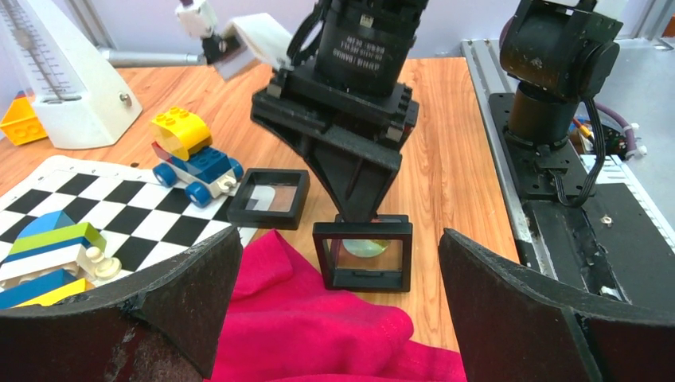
Query: Range to the point at (x=235, y=22)?
Result: 22.3 cm
Query: How far is the point at (x=418, y=280) from me, looking through this camera?
Result: 28.6 cm
Query: Is distance camera to the point at (x=428, y=146) smaller than 100 cm?
Result: Yes
